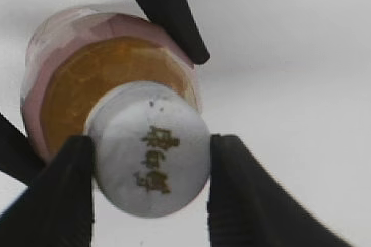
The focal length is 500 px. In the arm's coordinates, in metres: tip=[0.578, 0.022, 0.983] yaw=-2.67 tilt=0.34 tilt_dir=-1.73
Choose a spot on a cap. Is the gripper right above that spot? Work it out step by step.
Cap: at (151, 163)
Where the gripper would land: (153, 174)
Error right in the image ≈ -0.001 m
Error up in the image ≈ 0.005 m
Image right, in the arm's axes = (cos(yaw), sin(yaw)) = (cos(-2.67), sin(-2.67)) = (-0.891, -0.454)
Image up, in the arm's axes = (-sin(yaw), cos(yaw)) = (0.454, -0.891)
Move = error right × image right + error up × image up = -0.001 × (-0.891, -0.454) + 0.005 × (0.454, -0.891) = (0.003, -0.004) m
New position = tip + move = (0.578, 0.022) + (0.003, -0.004) = (0.581, 0.018) m
Length of the move = √(0.003² + (-0.004)²) = 0.005 m
Lined up (within 0.02 m)? 0.005 < 0.02, so yes
